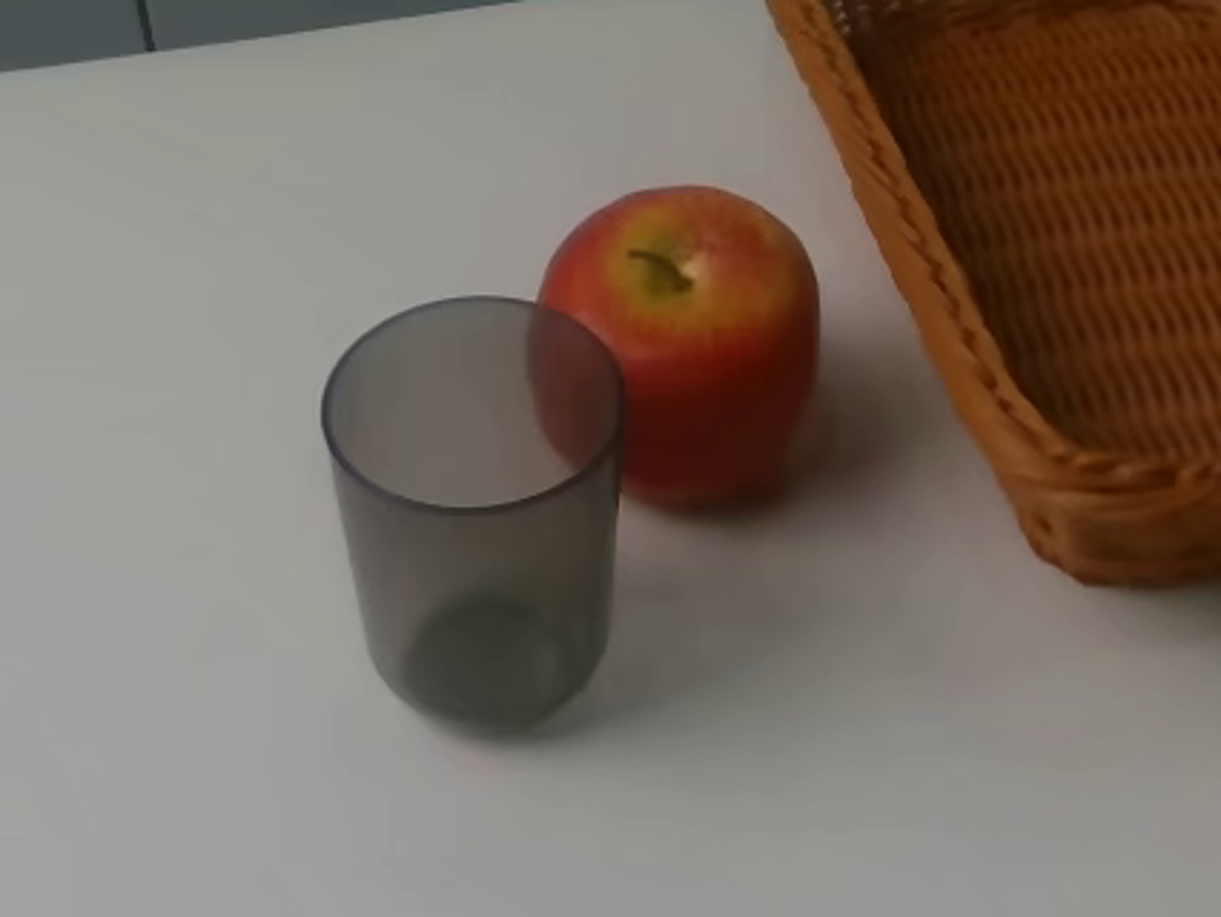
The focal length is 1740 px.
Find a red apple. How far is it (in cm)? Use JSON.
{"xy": [683, 342], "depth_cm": 45.1}
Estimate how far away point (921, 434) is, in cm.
51.3
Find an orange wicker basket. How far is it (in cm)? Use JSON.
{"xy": [1084, 239], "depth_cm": 54.3}
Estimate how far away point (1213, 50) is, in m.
0.601
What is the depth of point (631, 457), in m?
0.477
